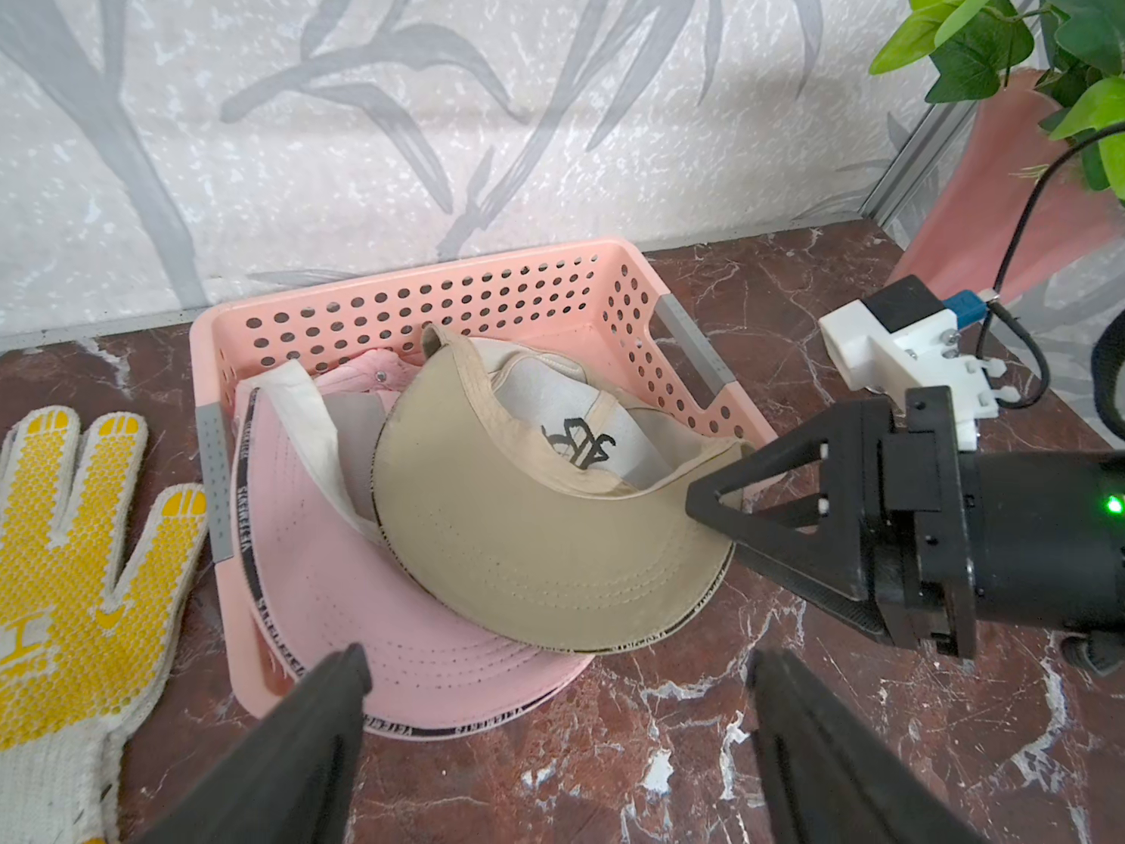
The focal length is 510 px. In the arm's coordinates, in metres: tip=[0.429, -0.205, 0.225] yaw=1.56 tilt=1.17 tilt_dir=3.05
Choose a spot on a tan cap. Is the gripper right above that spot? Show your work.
Tan cap: pixel (572, 558)
Going straight down, the gripper lands at: (479, 781)
Offset right in the picture ≈ 0.027 m
Offset up in the picture ≈ 0.069 m
Picture right, in the arm's axes = (cos(yaw), sin(yaw)) = (cos(1.56), sin(1.56)) = (0.011, 1.000)
Picture up, in the arm's axes = (-sin(yaw), cos(yaw)) = (-1.000, 0.011)
Move = offset right · picture right + offset up · picture up = 0.027 · (0.011, 1.000) + 0.069 · (-1.000, 0.011) = (-0.069, 0.028) m
Goal = tip + move = (0.429, -0.205) + (-0.069, 0.028) = (0.360, -0.177) m
Length of the move = √((-0.069)² + 0.028²) = 0.074 m
Lined up (within 0.02 m)? 0.074 ≥ 0.02, so no
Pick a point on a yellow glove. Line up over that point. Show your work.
Yellow glove: pixel (3, 643)
Going straight down, the gripper lands at: (479, 781)
Offset right in the picture ≈ -0.229 m
Offset up in the picture ≈ 0.046 m
Picture right, in the arm's axes = (cos(yaw), sin(yaw)) = (cos(1.56), sin(1.56)) = (0.011, 1.000)
Picture up, in the arm's axes = (-sin(yaw), cos(yaw)) = (-1.000, 0.011)
Move = offset right · picture right + offset up · picture up = -0.229 · (0.011, 1.000) + 0.046 · (-1.000, 0.011) = (-0.049, -0.228) m
Goal = tip + move = (0.429, -0.205) + (-0.049, -0.228) = (0.380, -0.433) m
Length of the move = √((-0.049)² + (-0.228)²) = 0.233 m
Already lined up (within 0.02 m)? 0.233 ≥ 0.02, so no
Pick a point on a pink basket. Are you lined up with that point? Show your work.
Pink basket: pixel (572, 300)
Going straight down, the gripper lands at: (479, 781)
Offset right in the picture ≈ 0.045 m
Offset up in the picture ≈ 0.298 m
Picture right, in the arm's axes = (cos(yaw), sin(yaw)) = (cos(1.56), sin(1.56)) = (0.011, 1.000)
Picture up, in the arm's axes = (-sin(yaw), cos(yaw)) = (-1.000, 0.011)
Move = offset right · picture right + offset up · picture up = 0.045 · (0.011, 1.000) + 0.298 · (-1.000, 0.011) = (-0.298, 0.048) m
Goal = tip + move = (0.429, -0.205) + (-0.298, 0.048) = (0.131, -0.157) m
Length of the move = √((-0.298)² + 0.048²) = 0.302 m
Lined up (within 0.02 m)? 0.302 ≥ 0.02, so no
